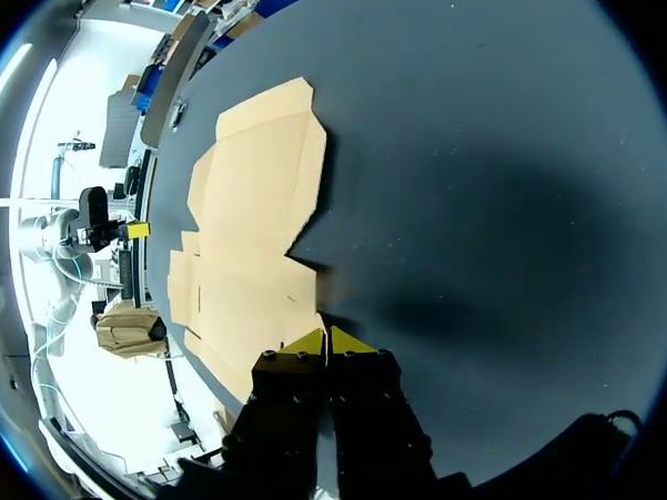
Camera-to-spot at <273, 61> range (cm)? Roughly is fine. 23
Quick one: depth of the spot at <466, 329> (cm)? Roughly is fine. 12
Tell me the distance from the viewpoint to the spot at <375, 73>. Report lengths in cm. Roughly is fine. 15
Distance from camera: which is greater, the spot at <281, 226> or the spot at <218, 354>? spot at <218, 354>
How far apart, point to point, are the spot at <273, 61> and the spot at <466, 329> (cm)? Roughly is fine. 36
